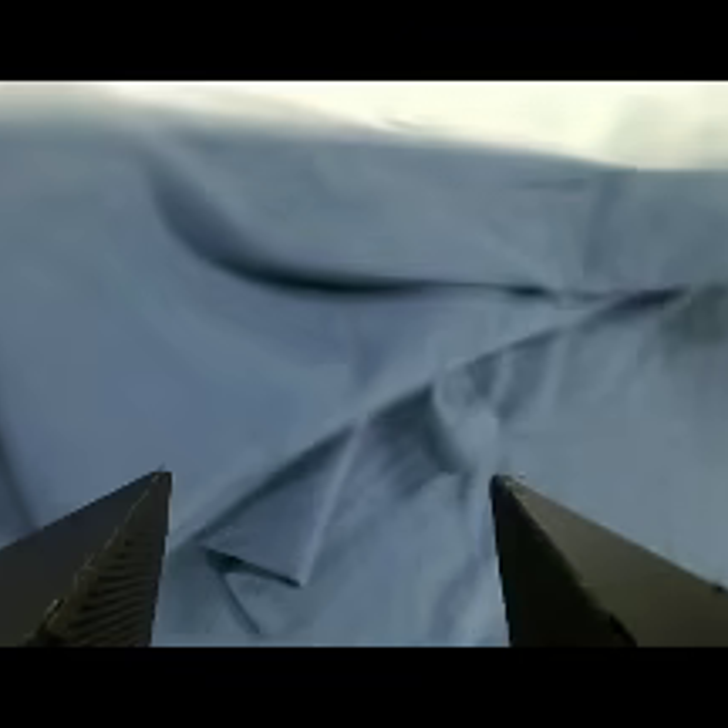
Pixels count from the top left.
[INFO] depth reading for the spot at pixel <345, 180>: 14.1 in.
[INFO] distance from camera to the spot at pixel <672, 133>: 18.8 in.
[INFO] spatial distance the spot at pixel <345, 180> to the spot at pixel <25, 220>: 5.4 in.
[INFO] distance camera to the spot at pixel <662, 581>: 3.3 in.
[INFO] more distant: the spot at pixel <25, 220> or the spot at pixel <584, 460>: The spot at pixel <584, 460>.
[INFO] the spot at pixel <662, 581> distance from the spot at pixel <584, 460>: 15.4 in.
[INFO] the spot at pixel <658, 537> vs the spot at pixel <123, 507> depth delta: 16.3 in.
